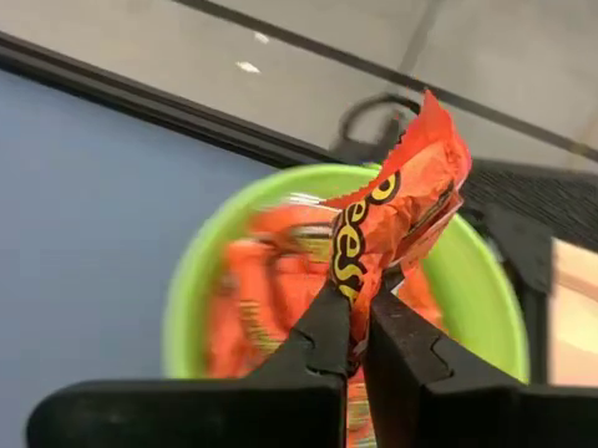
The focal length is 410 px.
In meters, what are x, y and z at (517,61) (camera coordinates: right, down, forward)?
(1.011, -0.751, 1.802)

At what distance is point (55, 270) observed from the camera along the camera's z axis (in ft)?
0.86

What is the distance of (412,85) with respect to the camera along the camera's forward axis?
160.3 cm

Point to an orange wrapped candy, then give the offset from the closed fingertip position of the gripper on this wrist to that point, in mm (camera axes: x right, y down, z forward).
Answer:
(400,187), offset (8, -28, -11)

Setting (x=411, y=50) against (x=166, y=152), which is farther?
(x=411, y=50)

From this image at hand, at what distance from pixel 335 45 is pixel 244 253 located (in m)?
1.64

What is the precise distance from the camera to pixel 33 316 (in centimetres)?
25.0

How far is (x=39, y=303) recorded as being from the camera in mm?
254

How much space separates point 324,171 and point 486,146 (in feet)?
5.06

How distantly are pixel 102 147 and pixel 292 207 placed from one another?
200 millimetres

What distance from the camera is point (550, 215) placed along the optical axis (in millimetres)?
701

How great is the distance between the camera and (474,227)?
31.2 centimetres

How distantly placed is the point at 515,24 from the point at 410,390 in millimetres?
2374

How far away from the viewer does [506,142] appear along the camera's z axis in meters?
1.56

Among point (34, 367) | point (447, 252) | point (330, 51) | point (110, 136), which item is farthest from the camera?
point (330, 51)

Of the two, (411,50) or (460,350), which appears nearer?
(460,350)

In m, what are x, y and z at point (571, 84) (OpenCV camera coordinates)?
(1.274, -0.656, 1.806)

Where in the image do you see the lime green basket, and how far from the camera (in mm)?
(188, 299), 157 mm

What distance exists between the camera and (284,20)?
64.27 inches
